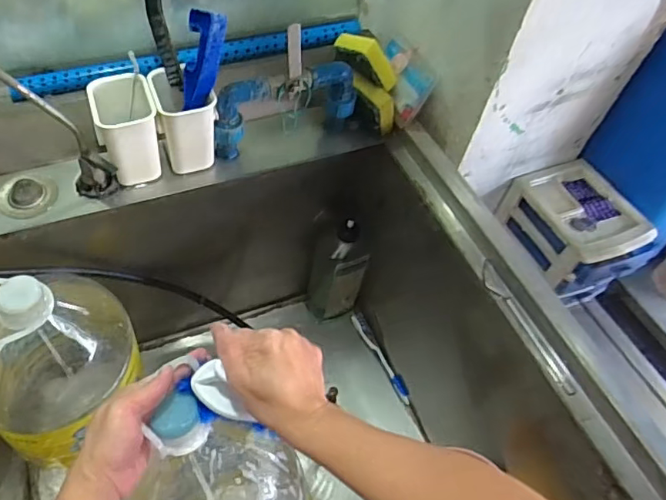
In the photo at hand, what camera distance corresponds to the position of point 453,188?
0.729 m

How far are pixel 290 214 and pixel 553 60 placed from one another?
0.603m

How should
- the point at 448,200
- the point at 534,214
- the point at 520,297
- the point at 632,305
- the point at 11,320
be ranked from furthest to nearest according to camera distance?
the point at 632,305, the point at 534,214, the point at 448,200, the point at 520,297, the point at 11,320

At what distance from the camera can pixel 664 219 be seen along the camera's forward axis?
0.890 meters

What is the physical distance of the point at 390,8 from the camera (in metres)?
0.816

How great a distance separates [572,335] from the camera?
60.7 cm

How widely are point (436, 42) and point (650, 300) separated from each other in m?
0.659

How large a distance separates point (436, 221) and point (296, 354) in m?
0.330

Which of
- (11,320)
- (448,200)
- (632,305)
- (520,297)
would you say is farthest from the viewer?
(632,305)

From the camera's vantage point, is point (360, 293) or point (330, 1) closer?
point (330, 1)

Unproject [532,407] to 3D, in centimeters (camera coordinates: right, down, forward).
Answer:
(22.2, 17.6, 65.8)

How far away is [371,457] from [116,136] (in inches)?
17.54

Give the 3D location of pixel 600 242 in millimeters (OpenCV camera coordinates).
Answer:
(390, -15, 850)

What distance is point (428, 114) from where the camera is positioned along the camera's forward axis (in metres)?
0.794

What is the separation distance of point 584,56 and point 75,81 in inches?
25.44

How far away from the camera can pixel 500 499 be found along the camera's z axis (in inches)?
14.81

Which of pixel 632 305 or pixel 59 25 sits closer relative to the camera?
pixel 59 25

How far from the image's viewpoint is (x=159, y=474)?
495 millimetres

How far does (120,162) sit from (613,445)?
613 millimetres

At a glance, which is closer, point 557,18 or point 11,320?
point 11,320

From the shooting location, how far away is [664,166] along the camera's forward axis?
0.847 metres

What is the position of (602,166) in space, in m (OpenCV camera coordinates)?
(0.422, -0.135, 0.905)

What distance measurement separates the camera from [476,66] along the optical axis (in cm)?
67.4
